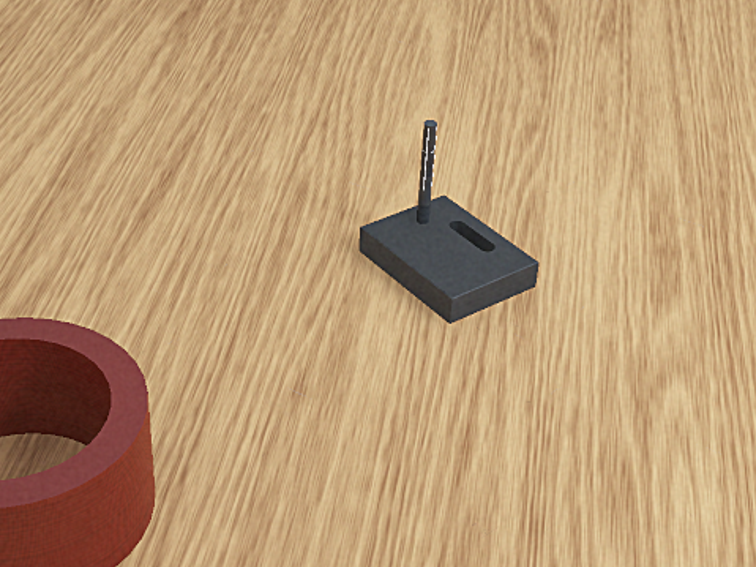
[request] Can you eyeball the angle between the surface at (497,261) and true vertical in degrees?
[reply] 90
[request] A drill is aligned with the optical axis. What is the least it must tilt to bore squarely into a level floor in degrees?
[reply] 54
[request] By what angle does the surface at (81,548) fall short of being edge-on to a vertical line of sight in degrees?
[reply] 0
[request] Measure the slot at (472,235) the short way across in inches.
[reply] 0.3
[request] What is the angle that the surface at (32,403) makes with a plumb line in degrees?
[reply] 0
